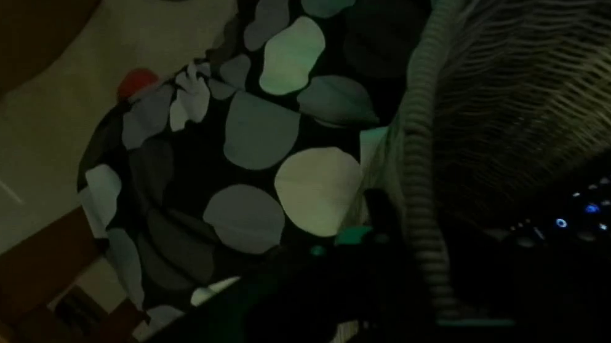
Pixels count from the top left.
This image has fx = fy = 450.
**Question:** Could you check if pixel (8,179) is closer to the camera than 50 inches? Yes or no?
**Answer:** No

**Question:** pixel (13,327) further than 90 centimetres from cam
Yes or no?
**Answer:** No

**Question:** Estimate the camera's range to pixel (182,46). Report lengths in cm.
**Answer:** 130.8 centimetres

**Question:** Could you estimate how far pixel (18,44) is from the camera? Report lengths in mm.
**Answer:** 1215 millimetres

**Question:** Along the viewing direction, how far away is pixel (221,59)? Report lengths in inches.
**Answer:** 22.5 inches

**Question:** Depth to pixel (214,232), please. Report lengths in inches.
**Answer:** 20.2 inches

